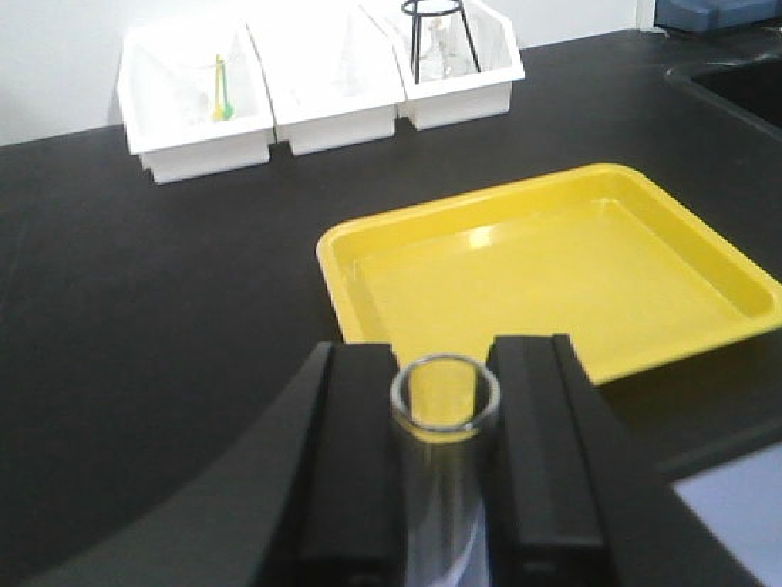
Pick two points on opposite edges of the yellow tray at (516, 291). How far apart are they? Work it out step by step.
Actual size ~ 33.1 cm
Opposite edges: (343, 333), (726, 242)
Size in pixels = sqrt((726 - 343)**2 + (333 - 242)**2) = 394 px
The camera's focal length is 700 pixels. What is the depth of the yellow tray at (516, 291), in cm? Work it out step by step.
Depth = focal length * actual size / size in pixels = 700 * 33.1 / 394 = 58.8 cm
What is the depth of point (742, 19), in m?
1.10
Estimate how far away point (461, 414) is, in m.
0.11
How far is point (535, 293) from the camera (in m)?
0.61
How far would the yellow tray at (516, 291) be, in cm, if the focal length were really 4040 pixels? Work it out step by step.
Depth = focal length * actual size / size in pixels = 4040 * 33.1 / 394 = 339.4 cm
